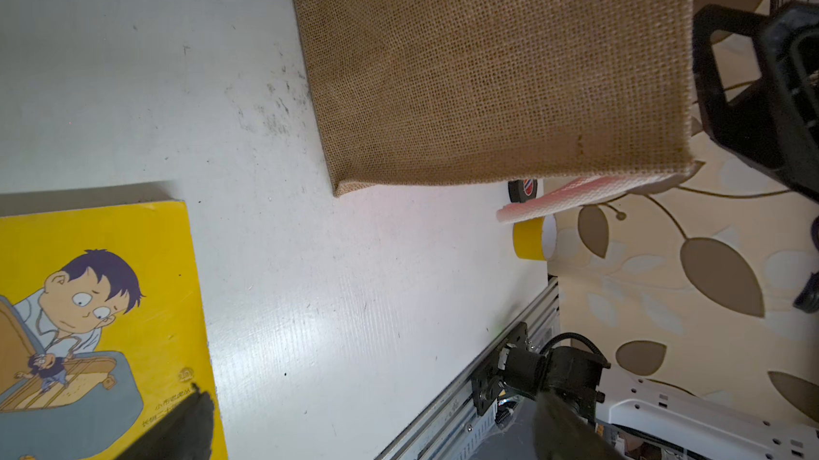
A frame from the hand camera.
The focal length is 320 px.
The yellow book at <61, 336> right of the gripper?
No
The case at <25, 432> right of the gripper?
No
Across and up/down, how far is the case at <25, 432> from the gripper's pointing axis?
6.9 inches left; 2.8 inches down
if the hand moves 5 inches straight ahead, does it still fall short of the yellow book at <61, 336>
No
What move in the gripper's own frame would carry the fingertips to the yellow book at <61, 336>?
6.5 inches left; 1.5 inches down; 2.6 inches forward
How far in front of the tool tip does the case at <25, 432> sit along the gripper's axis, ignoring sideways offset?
Approximately 1.6 inches
